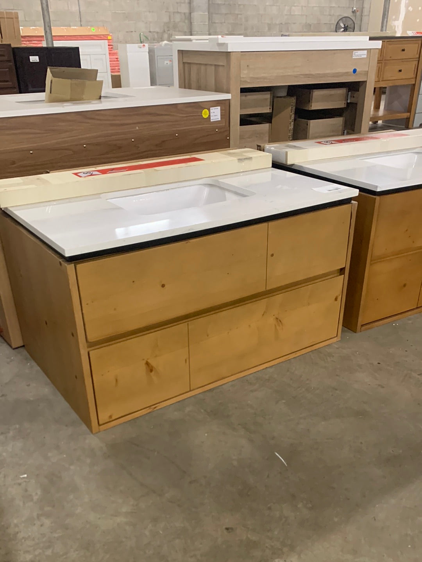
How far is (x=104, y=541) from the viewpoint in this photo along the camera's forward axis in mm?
1182

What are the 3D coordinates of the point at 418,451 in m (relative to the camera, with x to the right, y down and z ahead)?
(0.62, 0.51, 1.45)

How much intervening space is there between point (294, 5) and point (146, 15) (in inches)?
103

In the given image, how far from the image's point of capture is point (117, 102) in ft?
6.81

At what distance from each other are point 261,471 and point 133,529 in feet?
1.28

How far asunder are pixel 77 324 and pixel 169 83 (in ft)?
18.1

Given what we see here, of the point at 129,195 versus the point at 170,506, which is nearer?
the point at 170,506

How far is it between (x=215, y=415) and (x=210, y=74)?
5.51 feet

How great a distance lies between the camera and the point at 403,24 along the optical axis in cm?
825

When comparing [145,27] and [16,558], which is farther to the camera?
[145,27]

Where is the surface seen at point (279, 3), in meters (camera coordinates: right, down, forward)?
(1.06, -4.31, 7.50)

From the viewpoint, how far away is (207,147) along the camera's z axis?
2340 millimetres

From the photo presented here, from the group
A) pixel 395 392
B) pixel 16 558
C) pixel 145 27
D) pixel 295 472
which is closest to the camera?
pixel 16 558

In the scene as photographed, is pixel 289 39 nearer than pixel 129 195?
No

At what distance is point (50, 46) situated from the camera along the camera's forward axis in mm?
4484

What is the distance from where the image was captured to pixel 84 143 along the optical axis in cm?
200

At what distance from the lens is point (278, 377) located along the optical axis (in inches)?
70.0

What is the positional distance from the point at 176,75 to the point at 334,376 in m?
1.87

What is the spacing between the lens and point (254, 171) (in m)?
1.97

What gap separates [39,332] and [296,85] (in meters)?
1.96

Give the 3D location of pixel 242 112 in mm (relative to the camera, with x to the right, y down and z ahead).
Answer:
(158, -854, 2453)

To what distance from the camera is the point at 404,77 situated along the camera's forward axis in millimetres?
4816

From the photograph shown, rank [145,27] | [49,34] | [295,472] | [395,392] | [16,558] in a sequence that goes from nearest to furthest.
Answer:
1. [16,558]
2. [295,472]
3. [395,392]
4. [49,34]
5. [145,27]
